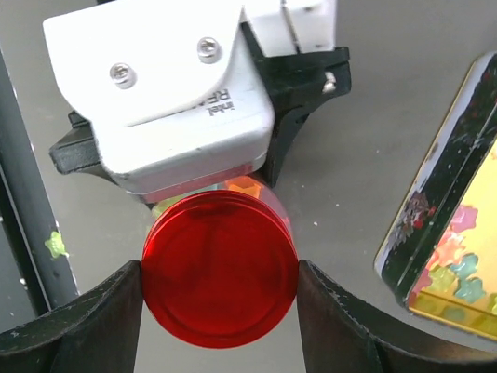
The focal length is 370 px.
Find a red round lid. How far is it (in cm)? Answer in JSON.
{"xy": [220, 262], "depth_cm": 14.4}
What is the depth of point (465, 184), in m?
0.205
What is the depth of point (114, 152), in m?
0.081
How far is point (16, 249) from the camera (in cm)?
28.7
